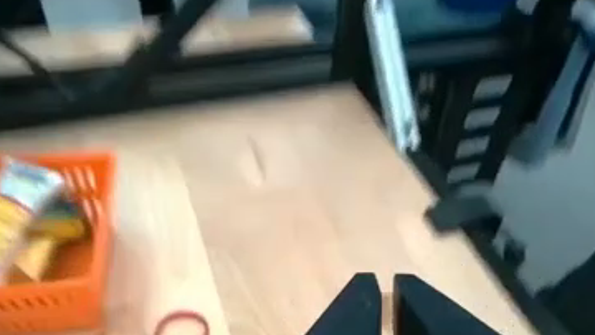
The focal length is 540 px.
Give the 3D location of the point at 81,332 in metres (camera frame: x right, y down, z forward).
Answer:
(-0.131, 0.101, 0.330)

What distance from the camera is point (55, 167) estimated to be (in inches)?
14.35

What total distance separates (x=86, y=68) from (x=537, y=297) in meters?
0.446

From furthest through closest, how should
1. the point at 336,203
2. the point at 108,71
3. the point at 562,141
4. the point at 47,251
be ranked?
the point at 562,141
the point at 108,71
the point at 336,203
the point at 47,251

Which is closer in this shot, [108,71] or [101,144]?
[101,144]

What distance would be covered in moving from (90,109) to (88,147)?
0.040 meters

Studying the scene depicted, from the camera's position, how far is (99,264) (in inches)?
11.80

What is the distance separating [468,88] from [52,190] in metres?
0.448

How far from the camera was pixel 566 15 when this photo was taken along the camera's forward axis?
594 mm

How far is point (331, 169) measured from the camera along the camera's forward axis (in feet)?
1.503

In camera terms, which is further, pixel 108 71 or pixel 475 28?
pixel 475 28

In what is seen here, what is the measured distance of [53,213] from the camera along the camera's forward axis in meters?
0.343

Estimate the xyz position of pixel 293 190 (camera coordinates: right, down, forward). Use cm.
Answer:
(-0.3, 1.9, 43.6)

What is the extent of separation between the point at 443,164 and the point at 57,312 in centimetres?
48.8

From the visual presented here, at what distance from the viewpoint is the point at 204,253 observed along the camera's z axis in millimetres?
382

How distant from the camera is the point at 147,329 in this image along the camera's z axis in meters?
0.334

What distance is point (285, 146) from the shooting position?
0.480 meters

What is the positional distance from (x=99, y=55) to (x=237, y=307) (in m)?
0.344

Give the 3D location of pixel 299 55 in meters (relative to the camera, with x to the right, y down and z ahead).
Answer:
(0.004, -0.117, 0.569)

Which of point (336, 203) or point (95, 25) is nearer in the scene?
point (336, 203)

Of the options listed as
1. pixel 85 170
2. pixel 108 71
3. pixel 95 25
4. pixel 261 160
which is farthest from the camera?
pixel 95 25

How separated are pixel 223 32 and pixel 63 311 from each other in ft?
1.241

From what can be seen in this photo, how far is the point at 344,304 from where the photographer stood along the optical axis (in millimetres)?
87
